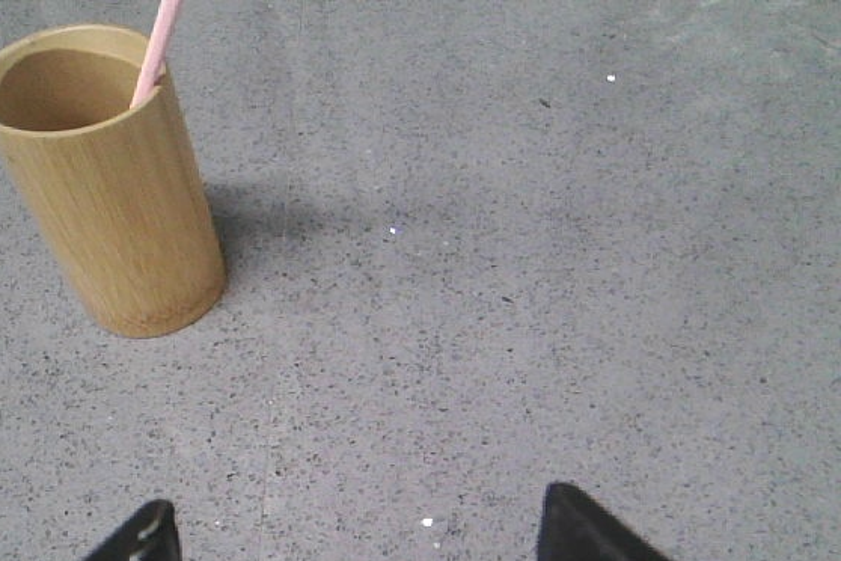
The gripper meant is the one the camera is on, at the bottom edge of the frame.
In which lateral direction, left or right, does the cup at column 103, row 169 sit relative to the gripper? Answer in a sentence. Relative to the end effector, the cup at column 103, row 169 falls on the left.
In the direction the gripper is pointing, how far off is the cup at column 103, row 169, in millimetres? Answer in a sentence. The cup at column 103, row 169 lies ahead of the gripper tips, along the gripper axis, by 204 millimetres.
